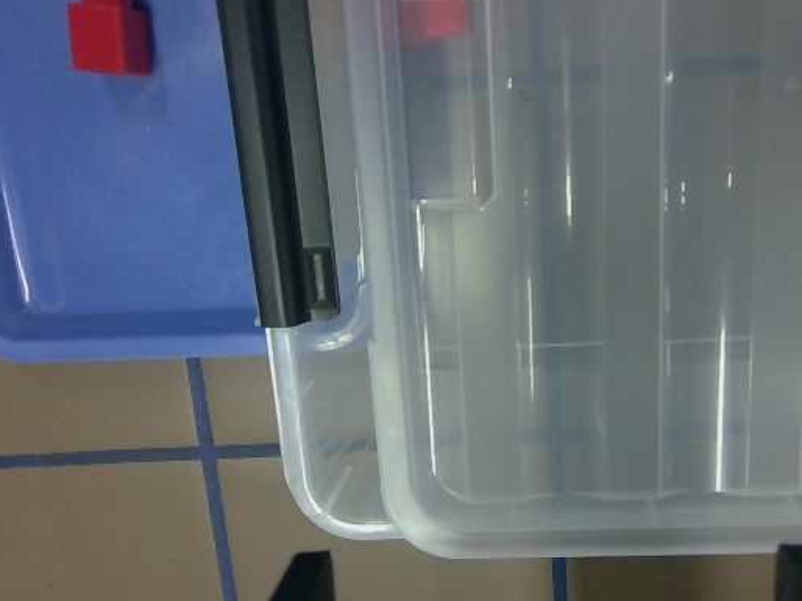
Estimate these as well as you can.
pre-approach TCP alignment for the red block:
Left: 22.9 cm, up: 18.2 cm.
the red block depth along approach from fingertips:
26.7 cm.
